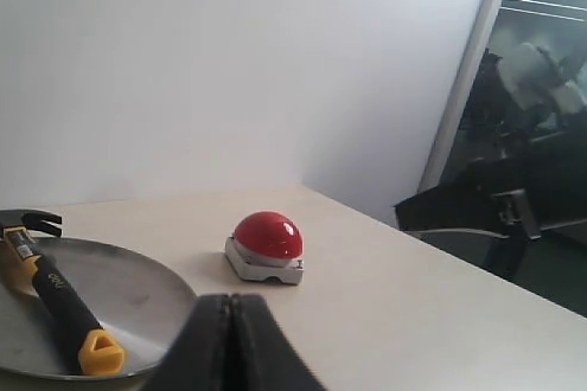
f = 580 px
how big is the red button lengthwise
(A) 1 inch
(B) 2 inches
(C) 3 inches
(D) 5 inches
C
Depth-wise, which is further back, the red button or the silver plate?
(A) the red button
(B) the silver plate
A
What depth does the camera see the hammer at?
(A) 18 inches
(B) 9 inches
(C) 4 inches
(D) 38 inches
A
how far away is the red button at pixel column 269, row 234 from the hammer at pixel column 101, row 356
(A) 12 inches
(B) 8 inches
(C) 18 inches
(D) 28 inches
A
